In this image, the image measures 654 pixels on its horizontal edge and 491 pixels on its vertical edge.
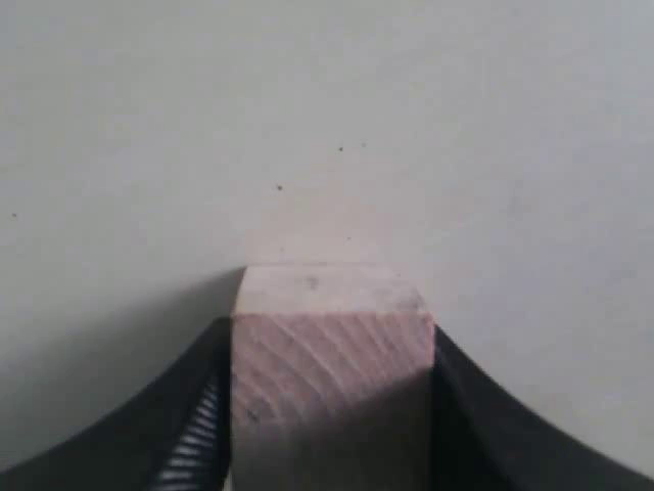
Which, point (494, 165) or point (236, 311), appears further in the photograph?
point (494, 165)

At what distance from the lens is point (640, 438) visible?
15.3cm

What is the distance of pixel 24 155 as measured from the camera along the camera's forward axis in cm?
12.6

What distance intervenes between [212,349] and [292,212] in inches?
1.89

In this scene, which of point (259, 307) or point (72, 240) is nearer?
point (259, 307)

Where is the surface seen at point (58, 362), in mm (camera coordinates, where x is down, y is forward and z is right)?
(37, 133, -70)

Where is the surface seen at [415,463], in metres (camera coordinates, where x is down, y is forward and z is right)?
(0.045, 0.096, 0.017)

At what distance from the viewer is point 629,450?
153mm

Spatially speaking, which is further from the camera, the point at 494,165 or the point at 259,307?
the point at 494,165

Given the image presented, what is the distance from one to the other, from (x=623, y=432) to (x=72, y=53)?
0.186 meters

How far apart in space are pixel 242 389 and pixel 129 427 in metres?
0.025

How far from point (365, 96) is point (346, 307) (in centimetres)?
6.1

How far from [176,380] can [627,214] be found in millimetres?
129

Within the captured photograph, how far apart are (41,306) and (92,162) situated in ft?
0.130

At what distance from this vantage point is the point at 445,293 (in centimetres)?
14.1

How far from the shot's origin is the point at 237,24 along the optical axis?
0.419 feet

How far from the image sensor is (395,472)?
3.78 inches

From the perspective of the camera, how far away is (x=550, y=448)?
0.069 m

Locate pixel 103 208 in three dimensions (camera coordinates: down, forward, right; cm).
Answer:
(-0.4, 13.0, -5.7)

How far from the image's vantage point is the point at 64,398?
0.134 m

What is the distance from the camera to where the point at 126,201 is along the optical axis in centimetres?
13.0
